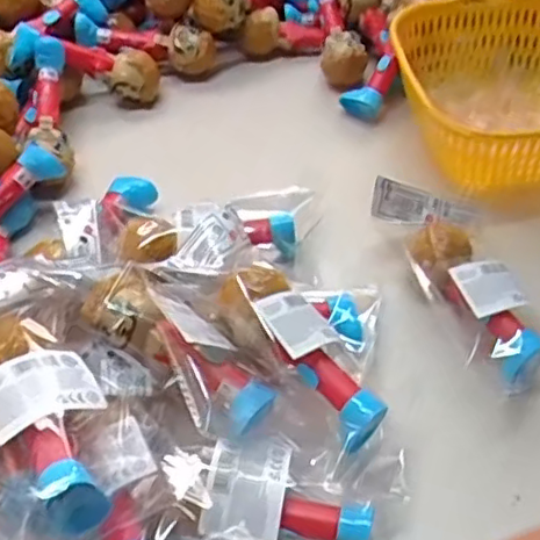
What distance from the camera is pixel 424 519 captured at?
40.3cm

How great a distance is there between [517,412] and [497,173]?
0.205 meters

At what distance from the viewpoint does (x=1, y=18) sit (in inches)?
25.50

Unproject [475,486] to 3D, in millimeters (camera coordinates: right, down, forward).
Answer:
(120, 126, 410)

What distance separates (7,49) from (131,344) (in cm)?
33.8

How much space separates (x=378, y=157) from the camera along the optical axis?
0.664m

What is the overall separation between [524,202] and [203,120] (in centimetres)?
30.3

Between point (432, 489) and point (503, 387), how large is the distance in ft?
0.254

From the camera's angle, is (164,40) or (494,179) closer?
(494,179)

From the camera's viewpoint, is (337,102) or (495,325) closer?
(495,325)

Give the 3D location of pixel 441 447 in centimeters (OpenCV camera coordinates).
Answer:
(10.2, 10.5, 41.8)

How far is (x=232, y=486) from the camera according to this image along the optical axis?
364 millimetres

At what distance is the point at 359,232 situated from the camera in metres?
0.510

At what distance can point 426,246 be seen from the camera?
19.09 inches

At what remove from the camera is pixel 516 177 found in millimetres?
551

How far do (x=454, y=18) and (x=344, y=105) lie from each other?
128 millimetres

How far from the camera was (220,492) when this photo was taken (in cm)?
36.8

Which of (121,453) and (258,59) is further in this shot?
(258,59)

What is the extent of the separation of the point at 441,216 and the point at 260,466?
250 mm

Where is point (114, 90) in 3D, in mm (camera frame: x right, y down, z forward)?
(-139, -161, 644)

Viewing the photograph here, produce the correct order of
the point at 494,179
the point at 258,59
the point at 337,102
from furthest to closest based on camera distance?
the point at 258,59, the point at 337,102, the point at 494,179

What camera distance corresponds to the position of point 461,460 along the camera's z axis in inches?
16.36

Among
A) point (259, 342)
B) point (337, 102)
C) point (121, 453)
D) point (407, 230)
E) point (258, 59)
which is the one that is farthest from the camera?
point (258, 59)
